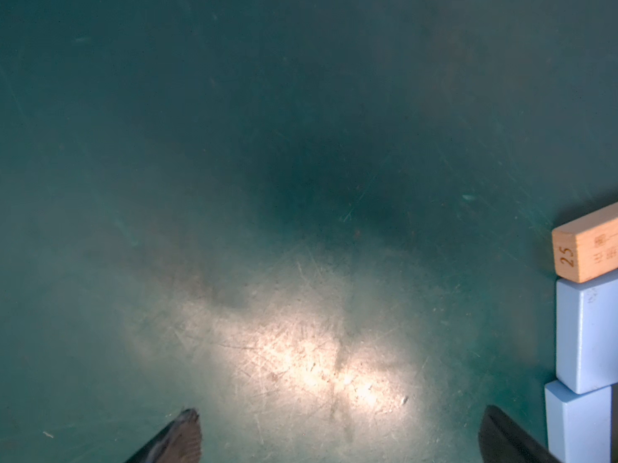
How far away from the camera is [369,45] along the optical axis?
0.109 metres

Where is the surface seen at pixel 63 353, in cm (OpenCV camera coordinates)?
(-10.8, 5.1, 13.7)

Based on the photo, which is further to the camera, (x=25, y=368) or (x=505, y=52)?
(x=25, y=368)

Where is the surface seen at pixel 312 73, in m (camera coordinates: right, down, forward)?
(0.002, -0.057, 0.112)

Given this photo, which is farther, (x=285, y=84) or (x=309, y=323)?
(x=309, y=323)

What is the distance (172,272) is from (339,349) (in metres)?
0.084

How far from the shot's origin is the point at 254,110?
0.377 feet

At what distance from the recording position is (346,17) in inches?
4.24

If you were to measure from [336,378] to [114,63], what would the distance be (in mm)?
155

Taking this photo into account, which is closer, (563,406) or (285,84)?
(285,84)

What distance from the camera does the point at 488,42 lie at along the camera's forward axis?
0.109 meters

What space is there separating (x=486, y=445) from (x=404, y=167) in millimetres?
98

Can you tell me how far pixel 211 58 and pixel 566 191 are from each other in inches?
6.51

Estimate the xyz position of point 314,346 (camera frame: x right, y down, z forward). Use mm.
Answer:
(4, 54, 138)

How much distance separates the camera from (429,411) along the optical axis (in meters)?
0.148

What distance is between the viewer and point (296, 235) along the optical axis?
0.412 feet

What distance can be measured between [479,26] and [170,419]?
0.712 feet

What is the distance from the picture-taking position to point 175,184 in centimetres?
12.1

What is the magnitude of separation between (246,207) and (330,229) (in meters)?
0.037

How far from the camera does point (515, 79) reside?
0.366ft

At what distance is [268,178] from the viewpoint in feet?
0.395
